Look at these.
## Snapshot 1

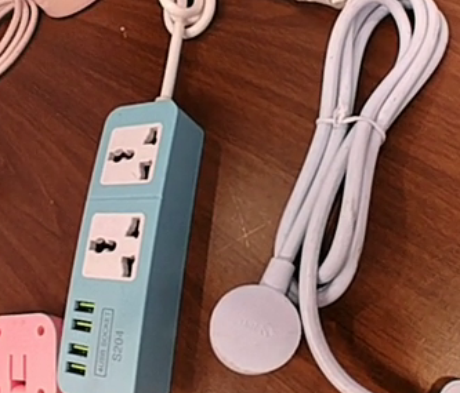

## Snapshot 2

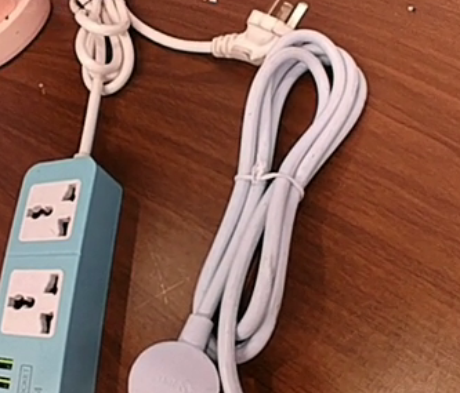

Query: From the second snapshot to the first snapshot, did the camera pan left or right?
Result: Left
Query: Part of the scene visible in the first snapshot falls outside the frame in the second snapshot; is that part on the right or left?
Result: Left
